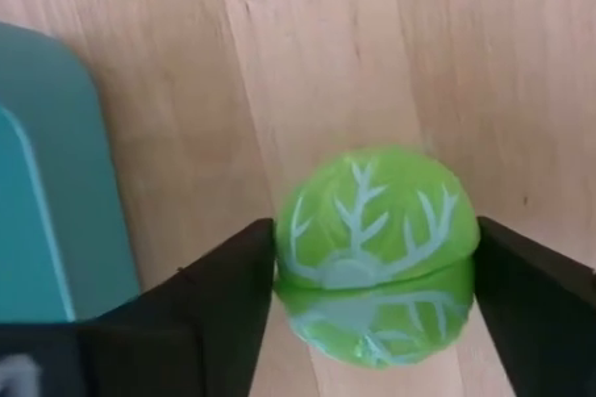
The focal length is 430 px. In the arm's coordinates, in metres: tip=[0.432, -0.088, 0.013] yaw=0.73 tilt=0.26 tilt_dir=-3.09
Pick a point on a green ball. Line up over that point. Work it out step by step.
Green ball: at (375, 253)
Going straight down, the gripper lands at: (370, 234)
Gap right in the image ≈ 0.004 m
Gap up in the image ≈ 0.004 m
Image right, in the arm's axes = (cos(yaw), sin(yaw)) = (cos(0.73), sin(0.73)) = (0.745, 0.667)
Image up, in the arm's axes = (-sin(yaw), cos(yaw)) = (-0.667, 0.745)
Move = gap right * image right + gap up * image up = 0.004 * (0.745, 0.667) + 0.004 * (-0.667, 0.745) = (0.000, 0.006) m
Target = tip + move = (0.432, -0.088) + (0.000, 0.006) = (0.432, -0.082) m
Distance to move = sqrt(0.000^2 + 0.006^2) = 0.006 m
Lined up before the move (within 0.02 m)? 0.006 < 0.02, so yes
